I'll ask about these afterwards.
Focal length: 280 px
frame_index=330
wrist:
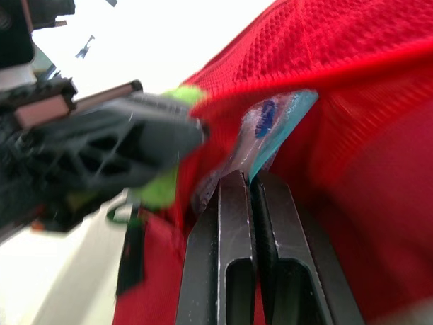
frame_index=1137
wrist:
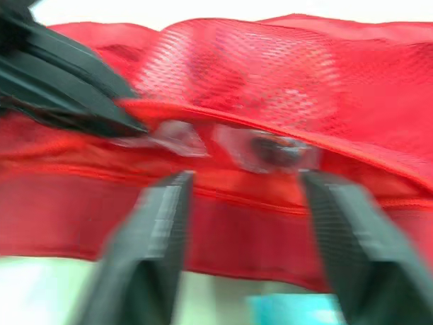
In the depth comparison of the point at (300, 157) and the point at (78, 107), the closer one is the point at (78, 107).
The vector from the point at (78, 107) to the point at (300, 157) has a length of ten centimetres.
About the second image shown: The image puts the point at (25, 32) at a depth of eleven centimetres.
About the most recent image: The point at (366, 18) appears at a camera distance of twenty-two centimetres.
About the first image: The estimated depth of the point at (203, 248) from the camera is six centimetres.
